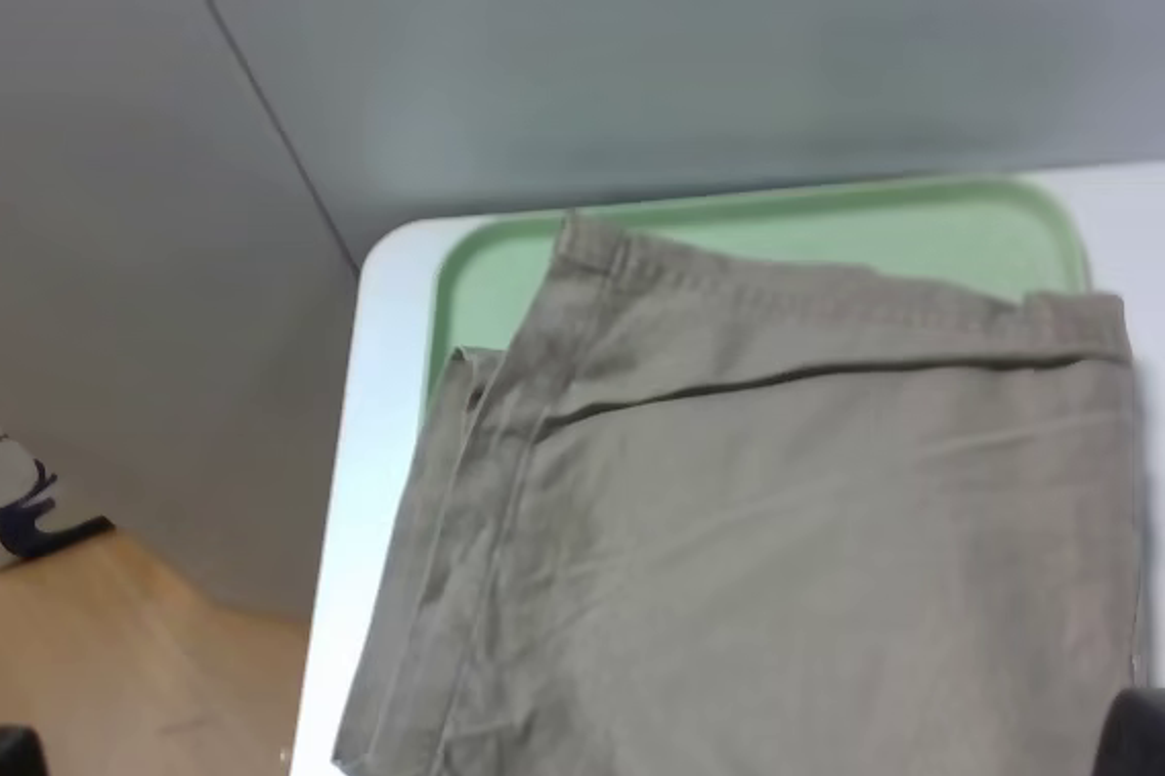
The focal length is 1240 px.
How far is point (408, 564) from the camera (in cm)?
43.2
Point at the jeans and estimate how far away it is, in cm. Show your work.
Position in the image: (756, 617)
Edges: (381, 584), (1137, 638)
Span in pixels = sqrt((1137 - 381)^2 + (638 - 584)^2) = 758 px
Physical span: about 24.1 cm
Distance = focal length * physical span / span in pixels = 1240 * 24.1 / 758 = 39.4 cm
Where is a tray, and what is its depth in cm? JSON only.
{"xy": [838, 230], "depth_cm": 52.1}
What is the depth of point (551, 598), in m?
0.422
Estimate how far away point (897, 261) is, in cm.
50.7
